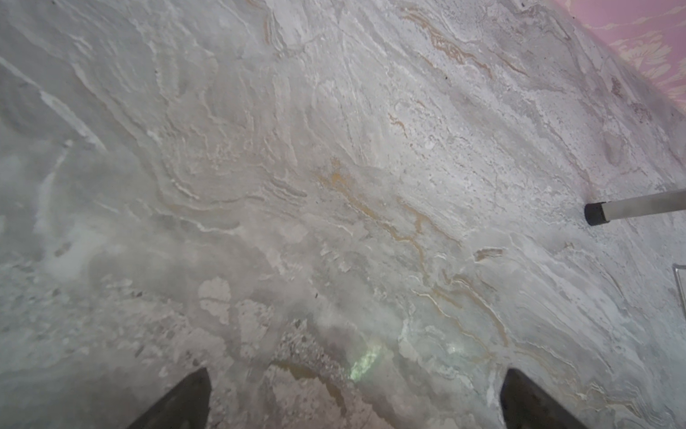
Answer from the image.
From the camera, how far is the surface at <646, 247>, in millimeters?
248 mm
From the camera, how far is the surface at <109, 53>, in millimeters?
118 mm
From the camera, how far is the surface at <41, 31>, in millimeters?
111 mm
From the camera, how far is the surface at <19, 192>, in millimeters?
102 mm
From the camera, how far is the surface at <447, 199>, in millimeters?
169 mm
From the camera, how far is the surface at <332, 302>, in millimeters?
135 mm
